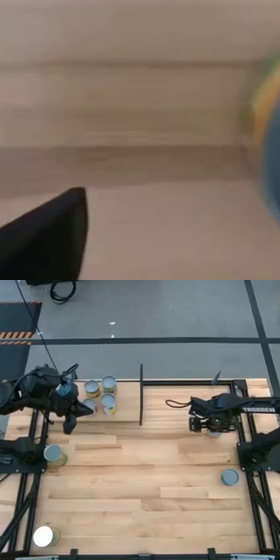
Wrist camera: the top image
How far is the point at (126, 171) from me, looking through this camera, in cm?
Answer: 15.2 cm from the camera.
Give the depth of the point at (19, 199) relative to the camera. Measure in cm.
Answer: I'd estimate 15.8 cm.
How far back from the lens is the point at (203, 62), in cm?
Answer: Around 13.9 cm.
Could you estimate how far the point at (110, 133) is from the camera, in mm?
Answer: I'd estimate 148 mm.
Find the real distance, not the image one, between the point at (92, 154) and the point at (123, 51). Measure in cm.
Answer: Roughly 3.7 cm.
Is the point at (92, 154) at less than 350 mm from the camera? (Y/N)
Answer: Y.
